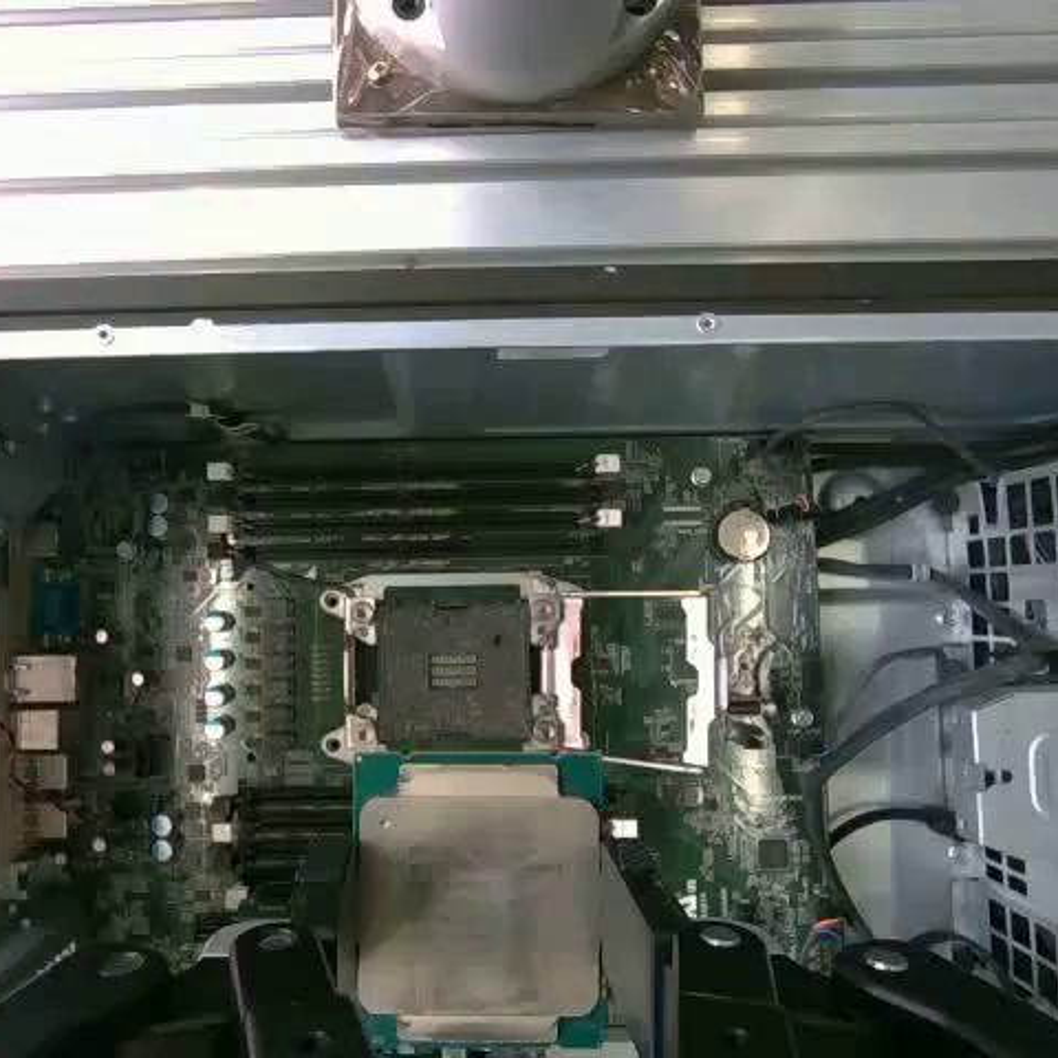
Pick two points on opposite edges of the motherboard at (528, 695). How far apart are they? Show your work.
True size ≈ 28.4 cm
Edges: (78, 703), (814, 690)
Apparent size = √((814 − 78)² + (703 − 690)²) = 736 px
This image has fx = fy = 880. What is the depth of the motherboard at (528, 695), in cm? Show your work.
Depth = focal length × true size ÷ apparent size = 880 × 28.4 ÷ 736 = 34.0 cm
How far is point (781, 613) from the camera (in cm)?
34.0
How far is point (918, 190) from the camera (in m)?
0.374
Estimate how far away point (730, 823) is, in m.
0.334
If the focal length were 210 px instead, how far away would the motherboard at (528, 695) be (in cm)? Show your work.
Depth = focal length × true size ÷ apparent size = 210 × 28.4 ÷ 736 = 8.1 cm
